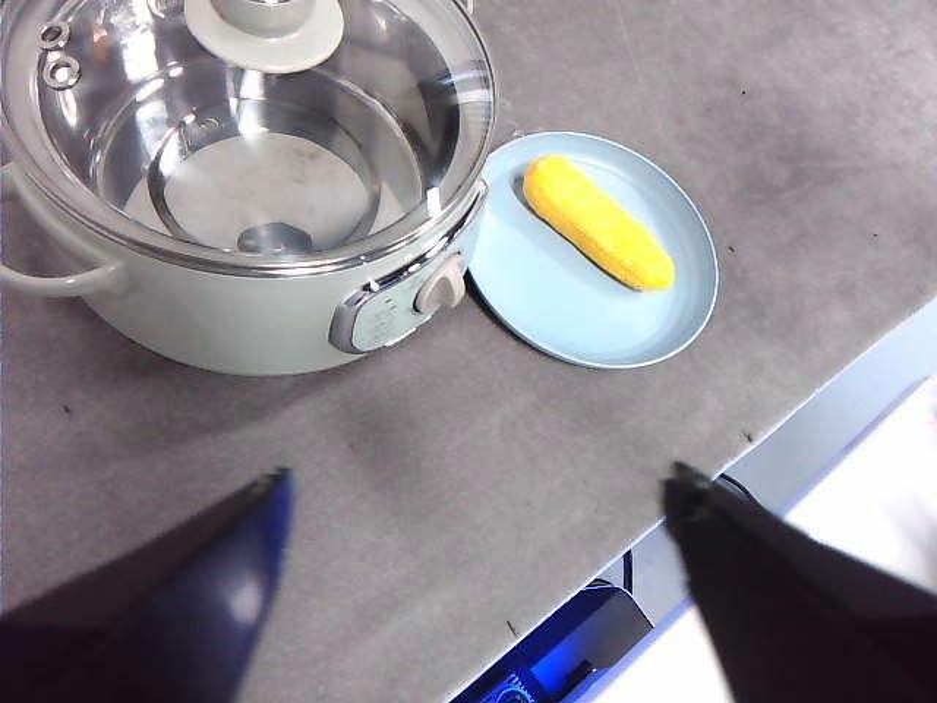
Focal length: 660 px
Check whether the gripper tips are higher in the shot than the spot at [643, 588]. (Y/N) Y.
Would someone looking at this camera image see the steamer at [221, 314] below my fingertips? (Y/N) N.
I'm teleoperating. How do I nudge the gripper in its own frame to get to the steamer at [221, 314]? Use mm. Move the gripper 123 millimeters left, 23 millimeters down and 191 millimeters forward.
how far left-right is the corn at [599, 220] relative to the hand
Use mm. Probably 87 millimeters right.
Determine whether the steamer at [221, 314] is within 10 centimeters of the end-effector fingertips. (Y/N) N
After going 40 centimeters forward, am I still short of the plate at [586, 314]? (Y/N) N
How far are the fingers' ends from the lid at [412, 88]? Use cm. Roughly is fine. Distance is 34 centimeters.
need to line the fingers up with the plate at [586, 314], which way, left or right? For the plate at [586, 314], it's right.
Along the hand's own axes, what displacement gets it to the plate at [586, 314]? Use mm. The TCP reaches the plate at [586, 314] after a tool-frame translation of 76 millimeters right, 69 millimeters down and 340 millimeters forward.
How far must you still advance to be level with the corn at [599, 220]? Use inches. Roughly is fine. Estimated 15 inches.
